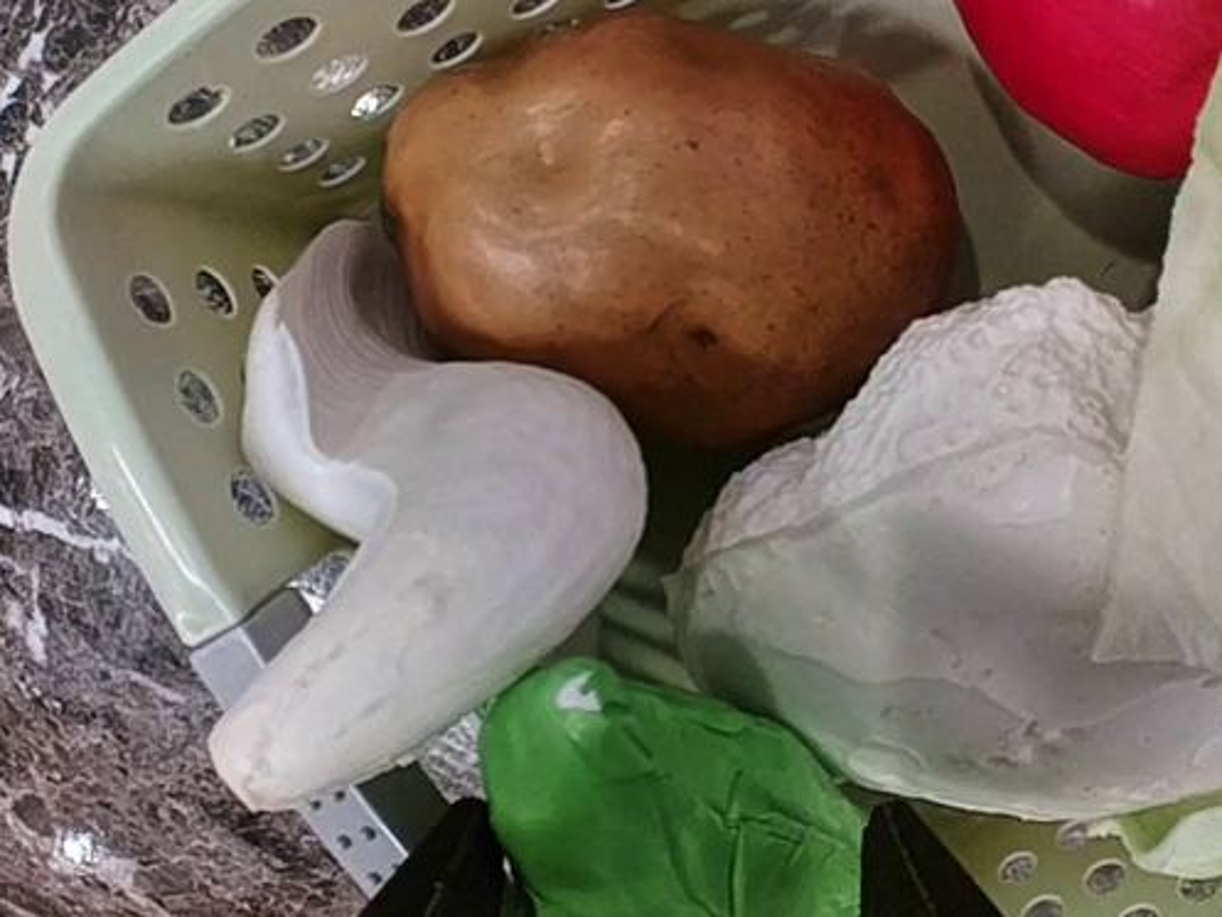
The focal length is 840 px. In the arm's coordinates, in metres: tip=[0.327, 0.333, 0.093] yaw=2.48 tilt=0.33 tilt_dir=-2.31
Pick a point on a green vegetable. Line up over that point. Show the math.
Green vegetable: at (679, 837)
Where the gripper would land: (683, 842)
Offset right in the image ≈ -0.001 m
Offset up in the image ≈ 0.008 m
Image right, in the arm's axes = (cos(yaw), sin(yaw)) = (cos(2.48), sin(2.48)) = (-0.789, 0.614)
Image up, in the arm's axes = (-sin(yaw), cos(yaw)) = (-0.614, -0.789)
Move = offset right * image right + offset up * image up = -0.001 * (-0.789, 0.614) + 0.008 * (-0.614, -0.789) = (-0.004, -0.007) m
Target = tip + move = (0.327, 0.333) + (-0.004, -0.007) = (0.323, 0.326) m
Length of the move = sqrt((-0.004)^2 + (-0.007)^2) = 0.008 m
Lined up before moving (within 0.02 m)? 0.008 < 0.02, so yes
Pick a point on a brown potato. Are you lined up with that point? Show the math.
Brown potato: at (694, 217)
Where the gripper would land: (683, 842)
Offset right in the image ≈ 0.002 m
Offset up in the image ≈ 0.075 m
Image right, in the arm's axes = (cos(yaw), sin(yaw)) = (cos(2.48), sin(2.48)) = (-0.789, 0.614)
Image up, in the arm's axes = (-sin(yaw), cos(yaw)) = (-0.614, -0.789)
Move = offset right * image right + offset up * image up = 0.002 * (-0.789, 0.614) + 0.075 * (-0.614, -0.789) = (-0.048, -0.058) m
Target = tip + move = (0.327, 0.333) + (-0.048, -0.058) = (0.279, 0.275) m
Length of the move = sqrt((-0.048)^2 + (-0.058)^2) = 0.075 m
Lined up (within 0.02 m)? 0.075 >= 0.02, so no
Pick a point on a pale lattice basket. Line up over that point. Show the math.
Pale lattice basket: at (180, 180)
Where the gripper would land: (683, 842)
Offset right in the image ≈ -0.068 m
Offset up in the image ≈ 0.084 m
Image right, in the arm's axes = (cos(yaw), sin(yaw)) = (cos(2.48), sin(2.48)) = (-0.789, 0.614)
Image up, in the arm's axes = (-sin(yaw), cos(yaw)) = (-0.614, -0.789)
Move = offset right * image right + offset up * image up = -0.068 * (-0.789, 0.614) + 0.084 * (-0.614, -0.789) = (0.002, -0.108) m
Target = tip + move = (0.327, 0.333) + (0.002, -0.108) = (0.329, 0.225) m
Length of the move = sqrt(0.002^2 + (-0.108)^2) = 0.108 m
Lined up before moving (within 0.02 m)? 0.108 >= 0.02, so no
